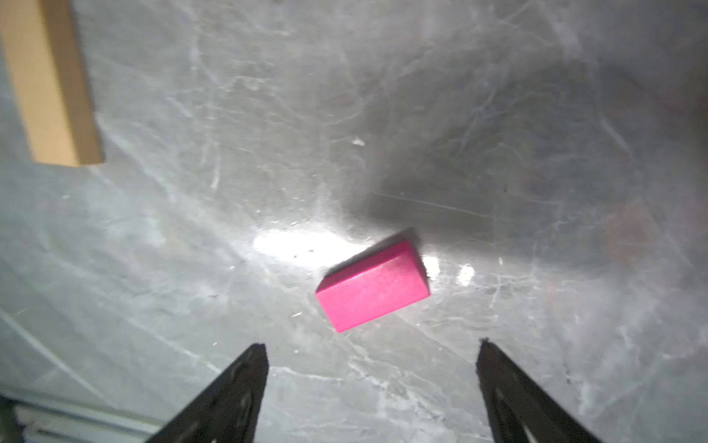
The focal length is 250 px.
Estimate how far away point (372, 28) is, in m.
0.12
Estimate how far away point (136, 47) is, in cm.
13.3
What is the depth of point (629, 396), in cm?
14.9
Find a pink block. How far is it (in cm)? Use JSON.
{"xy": [382, 283], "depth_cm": 13.7}
